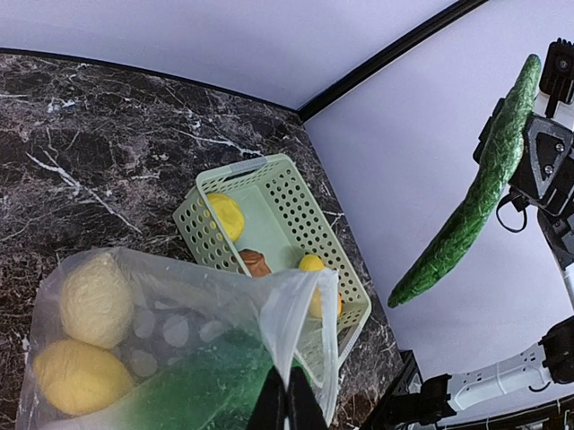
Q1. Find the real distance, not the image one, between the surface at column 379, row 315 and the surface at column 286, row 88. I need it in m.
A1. 0.594

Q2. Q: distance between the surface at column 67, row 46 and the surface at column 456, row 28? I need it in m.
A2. 0.836

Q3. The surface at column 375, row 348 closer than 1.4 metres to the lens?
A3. Yes

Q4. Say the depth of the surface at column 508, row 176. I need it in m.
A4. 0.165

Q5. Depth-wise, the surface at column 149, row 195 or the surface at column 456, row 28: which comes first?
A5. surface at column 149, row 195

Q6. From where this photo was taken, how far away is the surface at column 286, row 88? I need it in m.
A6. 0.721

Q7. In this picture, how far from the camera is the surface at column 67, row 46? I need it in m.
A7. 0.344

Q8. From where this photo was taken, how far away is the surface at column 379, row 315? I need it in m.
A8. 0.667

